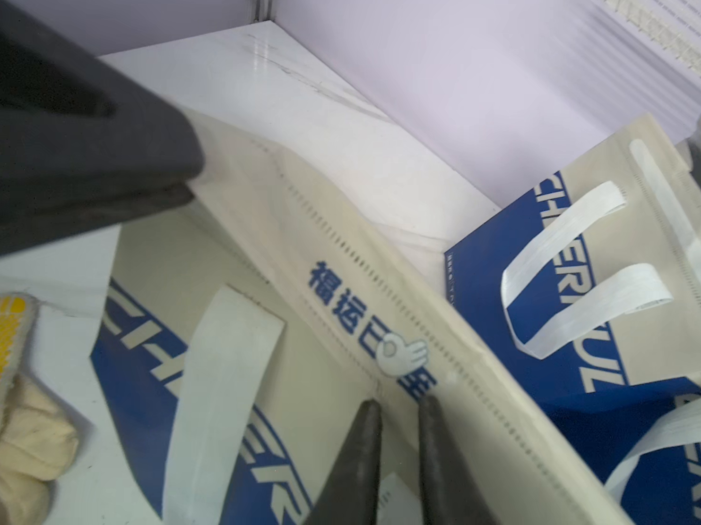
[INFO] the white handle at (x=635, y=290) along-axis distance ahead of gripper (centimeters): 11.0
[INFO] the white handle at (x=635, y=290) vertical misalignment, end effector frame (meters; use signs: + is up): -0.035
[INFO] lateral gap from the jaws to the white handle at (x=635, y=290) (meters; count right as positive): 0.154
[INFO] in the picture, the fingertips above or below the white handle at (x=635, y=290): below
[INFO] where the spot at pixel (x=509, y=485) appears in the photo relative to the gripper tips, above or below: below
